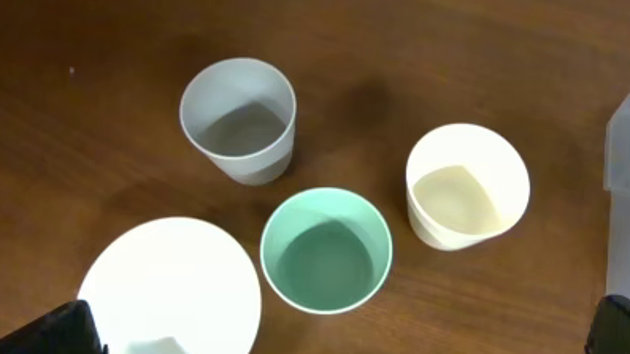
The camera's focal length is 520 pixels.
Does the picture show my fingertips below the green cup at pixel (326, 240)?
yes
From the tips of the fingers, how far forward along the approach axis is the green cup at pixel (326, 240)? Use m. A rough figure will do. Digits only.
0.24
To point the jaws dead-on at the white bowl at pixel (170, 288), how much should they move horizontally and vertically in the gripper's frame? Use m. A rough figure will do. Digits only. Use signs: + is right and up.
(-0.13, -0.19)
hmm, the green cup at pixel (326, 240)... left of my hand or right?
left
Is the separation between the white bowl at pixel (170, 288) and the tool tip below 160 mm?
no
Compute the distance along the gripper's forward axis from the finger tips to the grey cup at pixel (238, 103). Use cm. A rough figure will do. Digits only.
30
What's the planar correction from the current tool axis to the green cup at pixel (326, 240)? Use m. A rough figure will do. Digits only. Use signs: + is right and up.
(-0.02, -0.16)
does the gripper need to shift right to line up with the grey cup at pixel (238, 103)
no
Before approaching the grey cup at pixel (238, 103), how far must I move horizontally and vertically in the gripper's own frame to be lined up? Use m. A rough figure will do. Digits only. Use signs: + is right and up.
(-0.09, -0.08)
